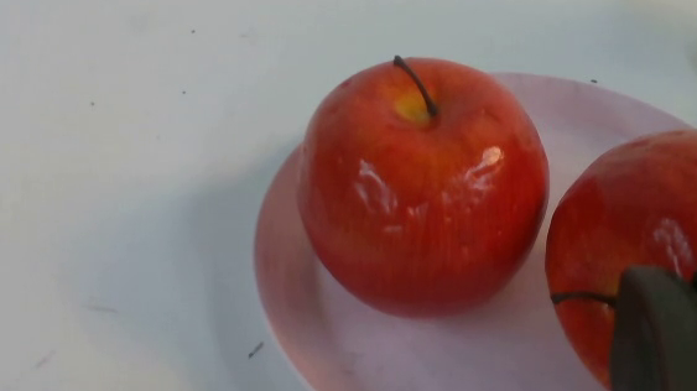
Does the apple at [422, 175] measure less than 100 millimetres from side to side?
Yes

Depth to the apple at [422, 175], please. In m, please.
About 0.207 metres.

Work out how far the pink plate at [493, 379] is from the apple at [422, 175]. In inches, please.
I'd say 2.9 inches.

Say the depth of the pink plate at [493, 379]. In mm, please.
The pink plate at [493, 379] sits about 233 millimetres away.

